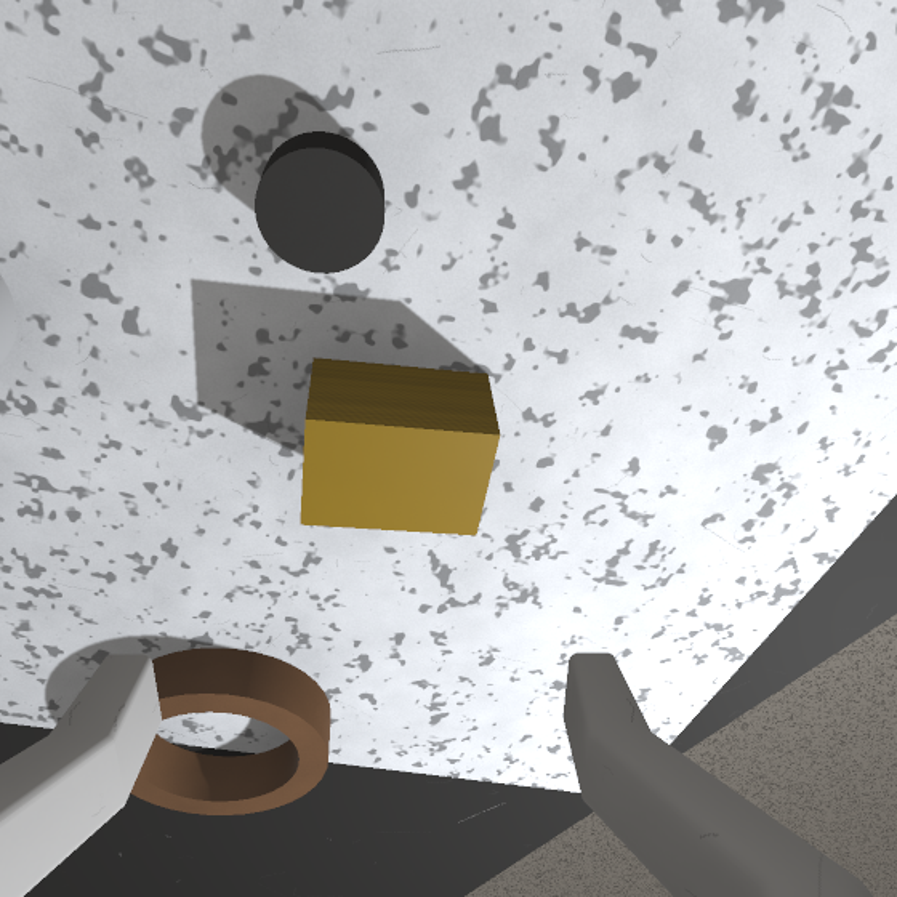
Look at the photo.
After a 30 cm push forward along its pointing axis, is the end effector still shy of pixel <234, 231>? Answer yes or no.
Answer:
no
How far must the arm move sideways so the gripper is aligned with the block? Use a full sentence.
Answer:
Seen from the wrist camera, the block is offset from the fingertips by 0.3 cm right.
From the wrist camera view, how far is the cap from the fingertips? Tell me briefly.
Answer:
The cap lies roughly 13.6 cm from the fingertips.
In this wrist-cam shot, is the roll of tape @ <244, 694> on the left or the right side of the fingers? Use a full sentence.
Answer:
Horizontally, the roll of tape is offset from the gripper to the left.
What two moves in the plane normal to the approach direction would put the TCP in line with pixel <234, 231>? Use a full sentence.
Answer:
Before approaching pixel <234, 231>, the arm must first move 4.5 cm left and 6.0 cm up.
